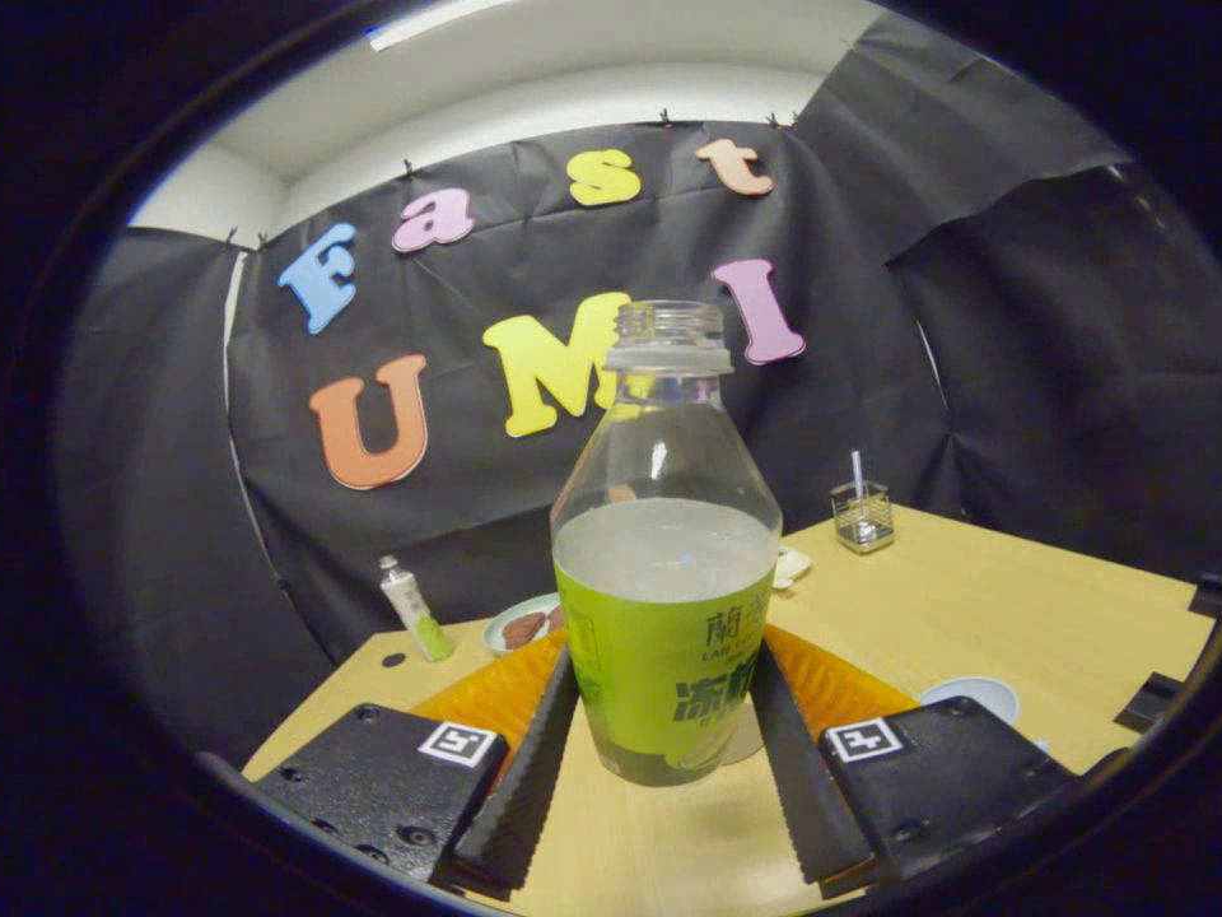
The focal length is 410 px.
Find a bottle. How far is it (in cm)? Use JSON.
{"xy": [663, 520], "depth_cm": 9.3}
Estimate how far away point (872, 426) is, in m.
0.91
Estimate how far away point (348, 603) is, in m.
0.65
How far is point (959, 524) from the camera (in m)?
0.53
